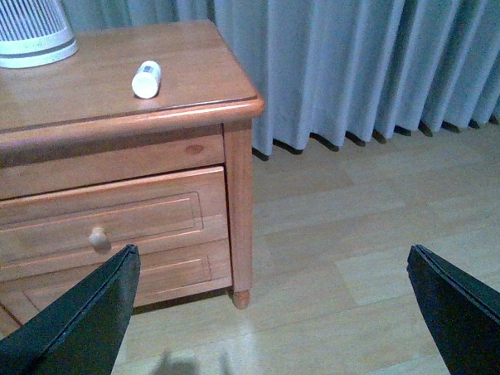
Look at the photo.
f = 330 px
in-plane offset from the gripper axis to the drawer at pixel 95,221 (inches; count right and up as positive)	-8.5, -8.1
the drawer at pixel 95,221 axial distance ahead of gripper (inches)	11.5
